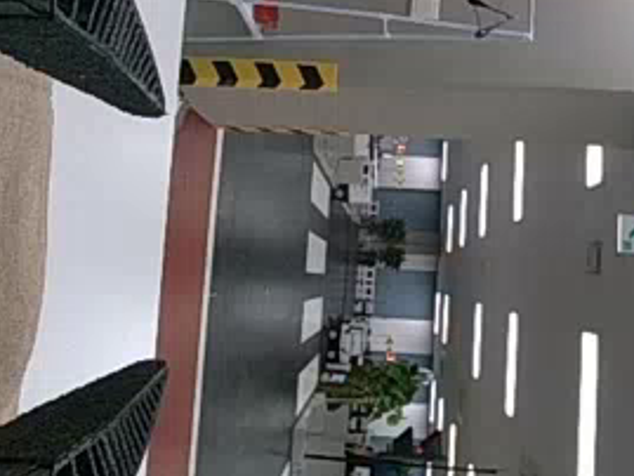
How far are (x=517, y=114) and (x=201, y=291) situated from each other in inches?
79.19

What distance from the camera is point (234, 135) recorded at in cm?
366.3

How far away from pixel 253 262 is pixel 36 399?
154.33 inches

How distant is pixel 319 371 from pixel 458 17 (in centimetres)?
726.6

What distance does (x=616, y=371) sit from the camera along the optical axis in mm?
3306

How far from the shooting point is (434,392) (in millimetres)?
8981

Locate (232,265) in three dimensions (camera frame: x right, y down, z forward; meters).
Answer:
(-0.603, 0.196, 3.783)

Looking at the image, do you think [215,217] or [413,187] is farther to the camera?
[413,187]

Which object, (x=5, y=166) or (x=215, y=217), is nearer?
(x=5, y=166)

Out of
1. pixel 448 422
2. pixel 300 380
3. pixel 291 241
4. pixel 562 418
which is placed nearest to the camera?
pixel 562 418

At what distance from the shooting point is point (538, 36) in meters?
2.06

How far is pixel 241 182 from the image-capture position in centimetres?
389.8

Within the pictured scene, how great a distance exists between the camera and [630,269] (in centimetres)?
318.8

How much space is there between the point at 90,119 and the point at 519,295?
6.18 metres

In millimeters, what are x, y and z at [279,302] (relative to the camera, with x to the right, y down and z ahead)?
(-372, 663, 5309)

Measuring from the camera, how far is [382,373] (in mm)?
8640

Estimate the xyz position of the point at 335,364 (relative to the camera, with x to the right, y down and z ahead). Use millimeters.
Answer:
(351, 2225, 9054)

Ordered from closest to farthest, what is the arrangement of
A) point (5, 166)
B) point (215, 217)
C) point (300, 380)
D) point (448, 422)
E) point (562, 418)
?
1. point (5, 166)
2. point (215, 217)
3. point (562, 418)
4. point (300, 380)
5. point (448, 422)

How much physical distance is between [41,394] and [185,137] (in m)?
2.52

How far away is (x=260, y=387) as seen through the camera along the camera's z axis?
470.5 centimetres

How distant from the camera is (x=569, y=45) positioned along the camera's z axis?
2.04 m

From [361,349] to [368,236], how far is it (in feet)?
6.79

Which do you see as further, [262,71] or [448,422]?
[448,422]
